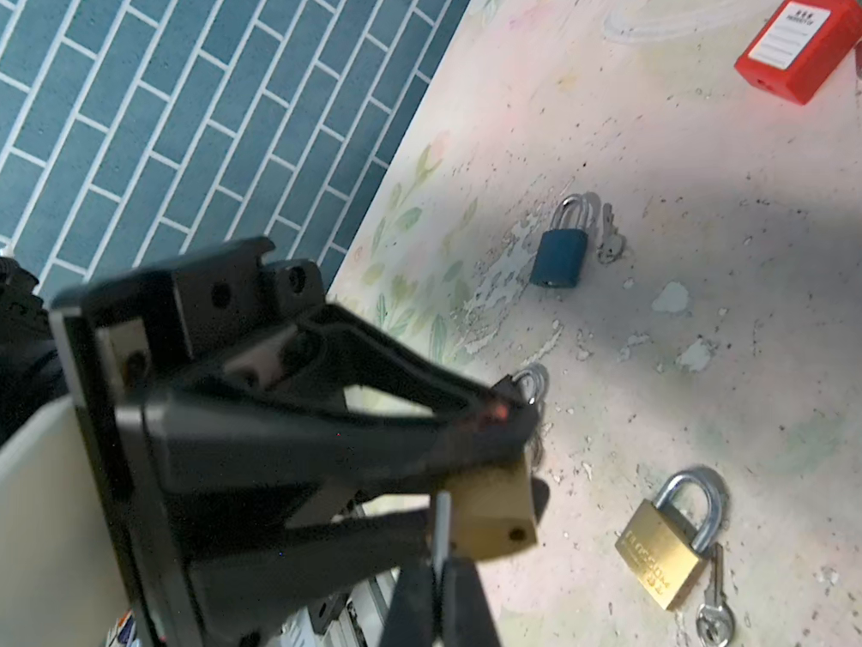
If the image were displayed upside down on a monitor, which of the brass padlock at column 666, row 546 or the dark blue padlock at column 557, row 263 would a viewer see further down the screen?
The dark blue padlock
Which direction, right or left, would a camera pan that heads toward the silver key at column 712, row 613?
Right
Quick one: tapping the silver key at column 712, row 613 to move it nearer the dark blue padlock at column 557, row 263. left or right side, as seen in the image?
Right
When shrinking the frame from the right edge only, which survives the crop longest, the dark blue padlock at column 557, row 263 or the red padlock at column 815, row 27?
The dark blue padlock
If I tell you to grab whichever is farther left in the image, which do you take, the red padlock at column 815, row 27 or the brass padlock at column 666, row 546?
The brass padlock
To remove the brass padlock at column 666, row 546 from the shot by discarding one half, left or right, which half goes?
Right
